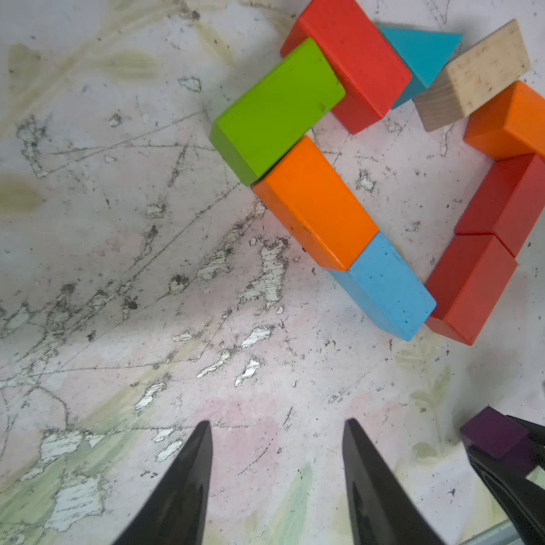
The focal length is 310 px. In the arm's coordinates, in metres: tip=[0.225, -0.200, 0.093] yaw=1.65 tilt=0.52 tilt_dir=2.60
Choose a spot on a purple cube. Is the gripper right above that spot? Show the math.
Purple cube: pixel (491, 432)
Spot straight below the gripper: (233, 354)
Offset right in the picture ≈ 0.168 m
Offset up in the picture ≈ -0.061 m
Picture right, in the arm's axes = (cos(yaw), sin(yaw)) = (cos(1.65), sin(1.65)) = (-0.079, 0.997)
Picture up, in the arm's axes = (-sin(yaw), cos(yaw)) = (-0.997, -0.079)
Move = offset right · picture right + offset up · picture up = 0.168 · (-0.079, 0.997) + (-0.061) · (-0.997, -0.079) = (0.048, 0.172) m
New position = tip + move = (0.225, -0.200) + (0.048, 0.172) = (0.273, -0.028) m
Length of the move = √(0.048² + 0.172²) = 0.179 m
Lined up (within 0.02 m)? 0.179 ≥ 0.02, so no
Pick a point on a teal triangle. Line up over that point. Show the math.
Teal triangle: pixel (425, 50)
Spot straight below the gripper: (233, 354)
Offset right in the picture ≈ 0.096 m
Offset up in the picture ≈ 0.151 m
Picture right, in the arm's axes = (cos(yaw), sin(yaw)) = (cos(1.65), sin(1.65)) = (-0.079, 0.997)
Picture up, in the arm's axes = (-sin(yaw), cos(yaw)) = (-0.997, -0.079)
Move = offset right · picture right + offset up · picture up = 0.096 · (-0.079, 0.997) + 0.151 · (-0.997, -0.079) = (-0.158, 0.084) m
New position = tip + move = (0.225, -0.200) + (-0.158, 0.084) = (0.067, -0.116) m
Length of the move = √((-0.158)² + 0.084²) = 0.179 m
Lined up before the move (within 0.02 m)? 0.179 ≥ 0.02, so no
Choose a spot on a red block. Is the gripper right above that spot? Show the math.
Red block: pixel (512, 195)
Spot straight below the gripper: (233, 354)
Offset right in the picture ≈ 0.169 m
Offset up in the picture ≈ 0.084 m
Picture right, in the arm's axes = (cos(yaw), sin(yaw)) = (cos(1.65), sin(1.65)) = (-0.079, 0.997)
Picture up, in the arm's axes = (-sin(yaw), cos(yaw)) = (-0.997, -0.079)
Move = offset right · picture right + offset up · picture up = 0.169 · (-0.079, 0.997) + 0.084 · (-0.997, -0.079) = (-0.097, 0.162) m
New position = tip + move = (0.225, -0.200) + (-0.097, 0.162) = (0.128, -0.038) m
Length of the move = √((-0.097)² + 0.162²) = 0.189 m
Lined up (within 0.02 m)? 0.189 ≥ 0.02, so no
